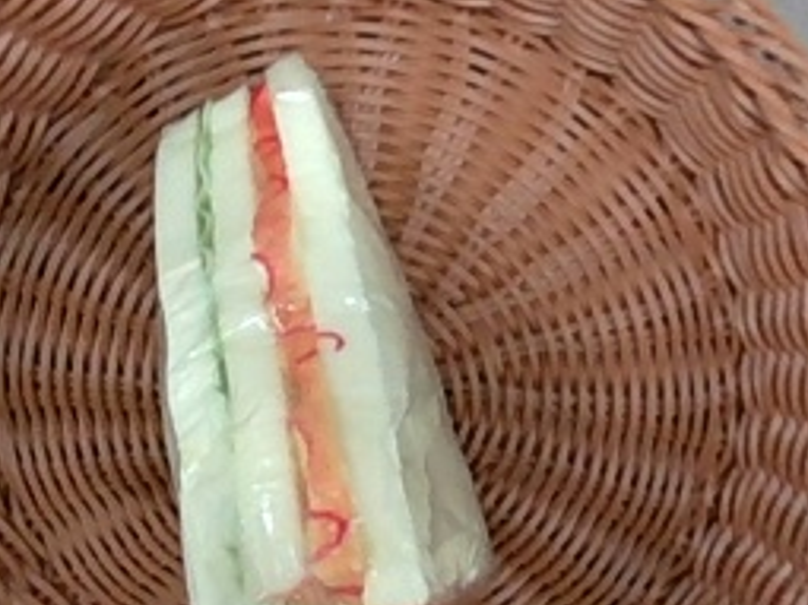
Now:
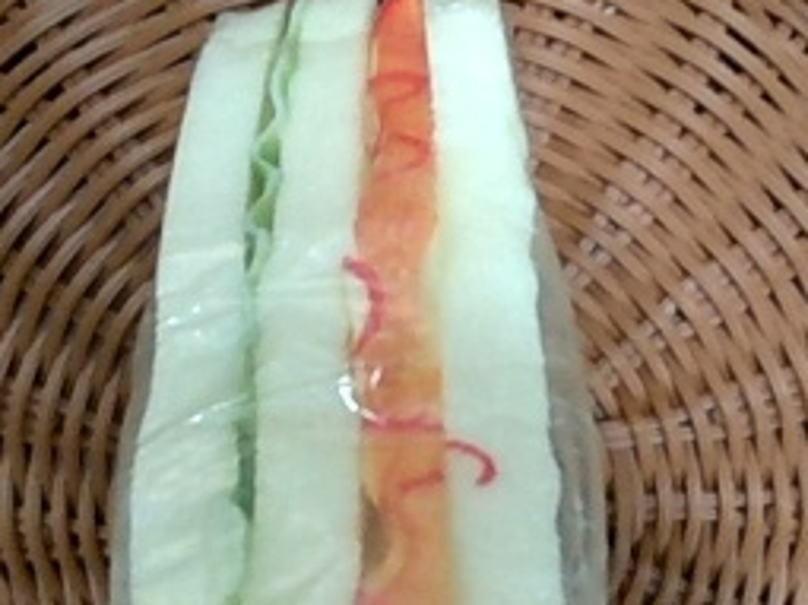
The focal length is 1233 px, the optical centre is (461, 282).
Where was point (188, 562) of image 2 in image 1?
[200, 422]
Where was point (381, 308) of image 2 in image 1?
[274, 274]
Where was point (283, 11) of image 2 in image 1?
[198, 116]
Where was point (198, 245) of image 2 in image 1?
[175, 266]
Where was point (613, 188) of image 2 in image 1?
[431, 162]
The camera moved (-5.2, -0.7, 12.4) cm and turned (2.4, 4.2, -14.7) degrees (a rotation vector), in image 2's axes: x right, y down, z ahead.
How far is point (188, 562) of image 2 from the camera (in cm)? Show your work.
Match in image 1: (200, 422)
Lens distortion: small
Corrected for the turn = (200, 422) rotated by (-2.4, -4.2, 14.7) degrees = (69, 393)
Shift in y = 393 - 562 = -169 px
Pixels from centre = 393 - 282 = 111 px
Depth = (focal length * move down - pixels from centre * move ahead) / shift = (1233 * (-0.7) - 111 * 12.4) / (-169) = (-863.1 - 1376.4) / (-169) = -2239.5 / (-169) = 13.3 cm
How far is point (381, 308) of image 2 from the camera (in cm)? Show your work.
Match in image 1: (274, 274)
Lens distortion: small
Corrected for the turn = (274, 274) rotated by (-2.4, -4.2, 14.7) degrees = (183, 266)
Shift in x = 183 - 381 = -198 px
Pixels from centre = 183 - 461 = -278 px
Depth = (focal length * move right - pixels from centre * move ahead) / shift = (1233 * (-5.2) - (-278) * 12.4) / (-198) = (-6411.6 - (-3447.2)) / (-198) = -2964.4 / (-198) = 15.0 cm
